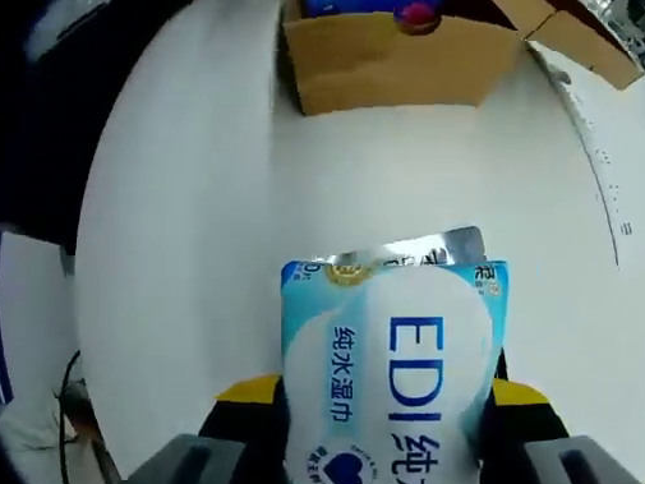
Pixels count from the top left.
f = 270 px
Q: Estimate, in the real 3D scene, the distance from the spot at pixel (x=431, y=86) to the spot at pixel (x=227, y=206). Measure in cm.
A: It comes to 17 centimeters.
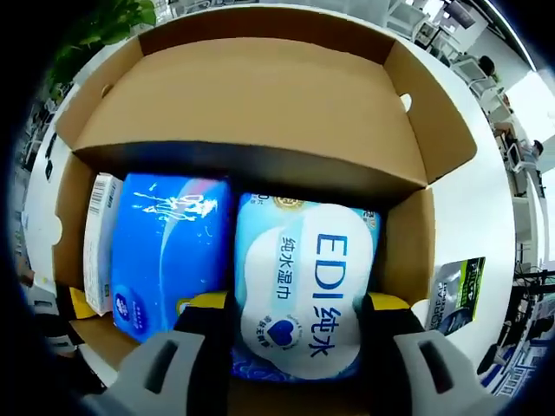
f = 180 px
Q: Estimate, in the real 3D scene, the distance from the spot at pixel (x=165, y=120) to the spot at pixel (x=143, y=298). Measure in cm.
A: It comes to 11 centimeters.
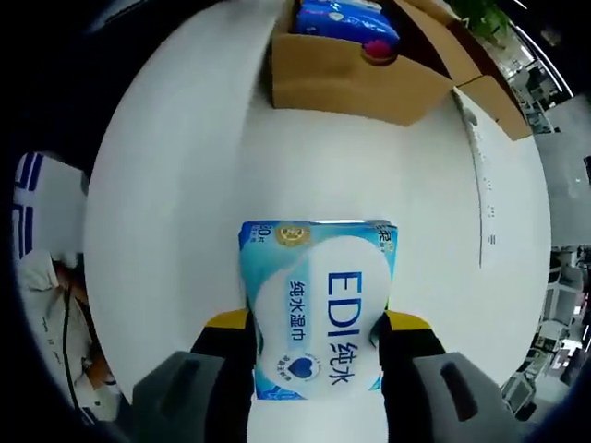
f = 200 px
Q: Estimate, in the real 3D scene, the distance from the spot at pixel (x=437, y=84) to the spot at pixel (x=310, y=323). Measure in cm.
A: It comes to 20 centimeters.
